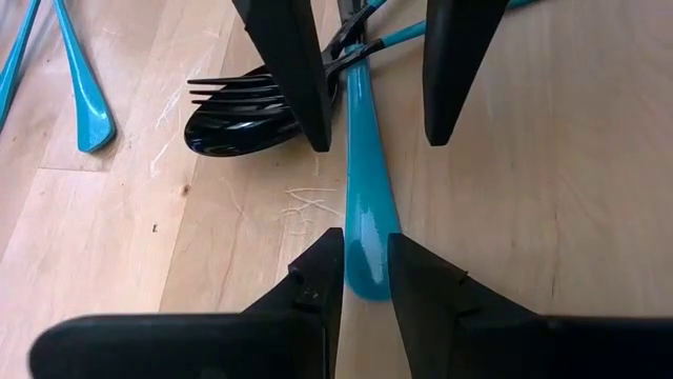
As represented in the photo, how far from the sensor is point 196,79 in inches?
6.33

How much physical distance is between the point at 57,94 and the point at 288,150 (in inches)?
5.73

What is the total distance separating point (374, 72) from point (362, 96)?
1.6 cm

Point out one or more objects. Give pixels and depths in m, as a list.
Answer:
- light-blue handle (364, 158): 0.122 m

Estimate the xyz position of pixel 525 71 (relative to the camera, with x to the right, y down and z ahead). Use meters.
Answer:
(0.067, -0.044, 0.122)

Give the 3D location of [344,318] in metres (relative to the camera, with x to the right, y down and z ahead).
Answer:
(0.002, 0.041, 0.112)

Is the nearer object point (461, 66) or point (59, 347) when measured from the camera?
point (59, 347)

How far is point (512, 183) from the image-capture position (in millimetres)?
112

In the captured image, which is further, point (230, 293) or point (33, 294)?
point (33, 294)

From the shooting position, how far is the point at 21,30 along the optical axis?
0.200m

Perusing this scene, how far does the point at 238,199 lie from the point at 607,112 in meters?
0.134

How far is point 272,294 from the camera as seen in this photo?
0.226 feet

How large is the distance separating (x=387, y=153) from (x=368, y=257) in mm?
39

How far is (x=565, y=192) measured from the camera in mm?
107

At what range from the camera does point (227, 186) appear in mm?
139

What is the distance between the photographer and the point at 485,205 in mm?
112

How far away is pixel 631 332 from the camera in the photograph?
1.40 inches

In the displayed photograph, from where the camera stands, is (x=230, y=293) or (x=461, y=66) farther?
(x=230, y=293)
